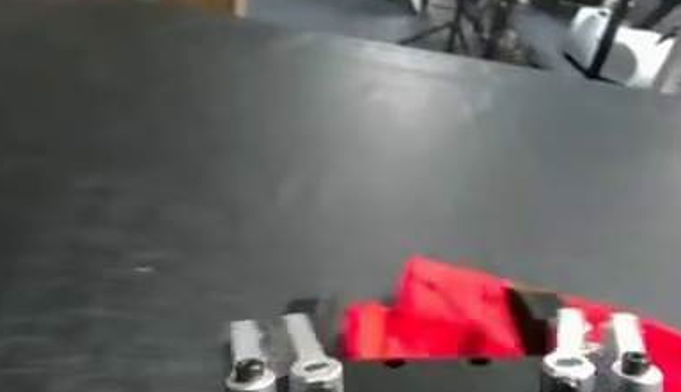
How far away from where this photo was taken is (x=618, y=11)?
215.7 cm

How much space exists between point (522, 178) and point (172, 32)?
0.906 feet

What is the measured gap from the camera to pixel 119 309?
0.237m

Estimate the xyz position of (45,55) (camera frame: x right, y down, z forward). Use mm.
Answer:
(-186, -89, 384)

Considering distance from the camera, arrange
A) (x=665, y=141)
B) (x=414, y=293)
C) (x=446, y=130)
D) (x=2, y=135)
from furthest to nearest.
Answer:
1. (x=665, y=141)
2. (x=446, y=130)
3. (x=2, y=135)
4. (x=414, y=293)

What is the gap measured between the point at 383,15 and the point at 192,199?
109.70 inches

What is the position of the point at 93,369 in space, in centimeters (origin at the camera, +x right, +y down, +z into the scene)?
(-8.5, 6.0, 21.5)

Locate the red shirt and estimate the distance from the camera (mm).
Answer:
[446, 304], 250 mm

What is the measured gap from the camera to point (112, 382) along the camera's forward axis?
0.212 meters

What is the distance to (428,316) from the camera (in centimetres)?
25.4

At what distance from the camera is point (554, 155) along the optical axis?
400 mm

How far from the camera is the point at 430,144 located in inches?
14.98

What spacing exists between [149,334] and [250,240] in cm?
6.6

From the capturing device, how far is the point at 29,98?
0.343m

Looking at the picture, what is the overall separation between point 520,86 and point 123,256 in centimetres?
35.4

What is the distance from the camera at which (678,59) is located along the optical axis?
1.586 m

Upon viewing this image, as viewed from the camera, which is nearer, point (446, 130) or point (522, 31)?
point (446, 130)
